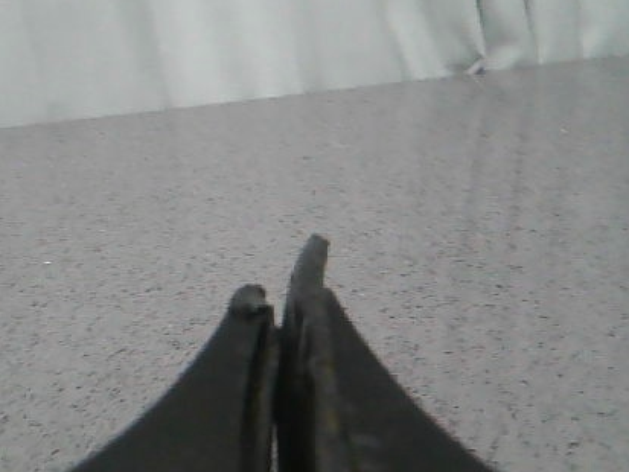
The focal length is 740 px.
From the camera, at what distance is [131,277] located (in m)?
0.46

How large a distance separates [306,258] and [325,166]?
46.5cm

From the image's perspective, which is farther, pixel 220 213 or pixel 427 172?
pixel 427 172

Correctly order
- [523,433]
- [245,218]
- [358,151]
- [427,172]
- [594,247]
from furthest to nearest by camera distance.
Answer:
[358,151] → [427,172] → [245,218] → [594,247] → [523,433]

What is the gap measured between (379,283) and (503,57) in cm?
45.8

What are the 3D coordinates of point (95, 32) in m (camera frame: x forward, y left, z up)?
(0.723, 0.218, 0.202)

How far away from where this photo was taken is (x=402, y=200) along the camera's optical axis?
0.53m

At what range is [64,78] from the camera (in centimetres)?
73.8

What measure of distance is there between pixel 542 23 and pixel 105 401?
62.8 centimetres

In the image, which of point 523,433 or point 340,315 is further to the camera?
point 523,433

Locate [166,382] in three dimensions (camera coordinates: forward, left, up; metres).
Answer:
(0.366, 0.071, -0.070)

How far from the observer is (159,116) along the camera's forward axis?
75.5 cm

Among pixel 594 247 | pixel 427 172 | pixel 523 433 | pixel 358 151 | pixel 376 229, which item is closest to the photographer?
pixel 523 433

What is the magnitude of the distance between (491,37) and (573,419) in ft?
1.80

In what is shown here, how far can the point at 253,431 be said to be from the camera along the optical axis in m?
0.08

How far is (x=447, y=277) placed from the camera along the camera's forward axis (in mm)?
433

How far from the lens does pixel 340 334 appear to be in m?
0.10

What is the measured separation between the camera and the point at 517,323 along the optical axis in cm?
38.9

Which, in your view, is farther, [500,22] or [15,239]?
[500,22]

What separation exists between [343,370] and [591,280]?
0.36 meters

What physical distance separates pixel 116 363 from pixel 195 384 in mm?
310

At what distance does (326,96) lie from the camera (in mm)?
768

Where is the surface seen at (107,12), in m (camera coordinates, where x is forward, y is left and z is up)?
(0.717, 0.204, 0.220)
